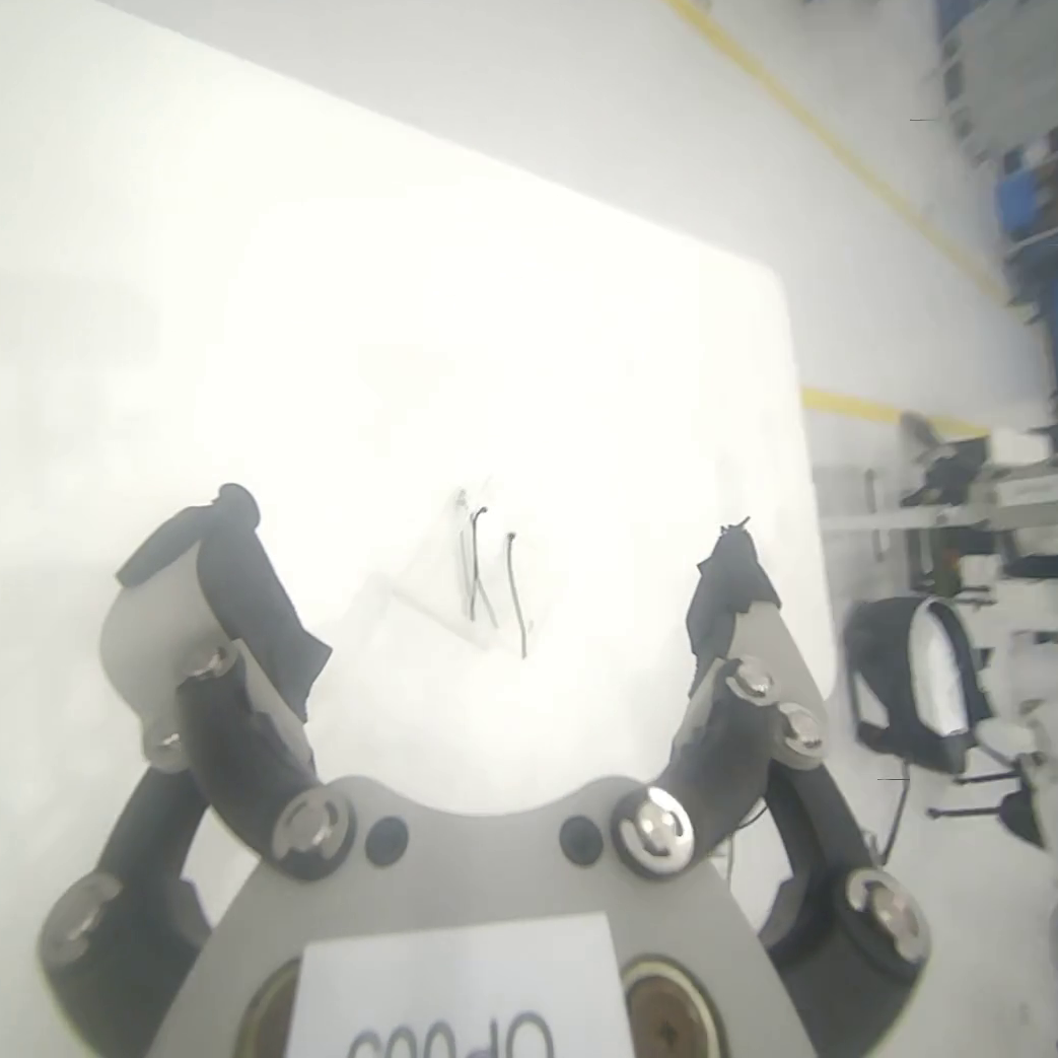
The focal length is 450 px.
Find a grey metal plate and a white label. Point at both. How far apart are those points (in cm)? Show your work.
Grey metal plate: pixel (471, 860), depth ≈ 5.7 cm
White label: pixel (460, 985), depth ≈ 4.7 cm
Offset in the image plane ≈ 0.5 cm
Depth offset = 5.7 − 4.7 = 1.0 cm
Straight-line distance = √(offset in the image plane² + depth offset²) = √(0.5² + 1.0²) = 1.1 cm
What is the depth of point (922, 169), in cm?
330.0
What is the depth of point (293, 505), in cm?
27.2
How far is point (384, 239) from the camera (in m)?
0.319
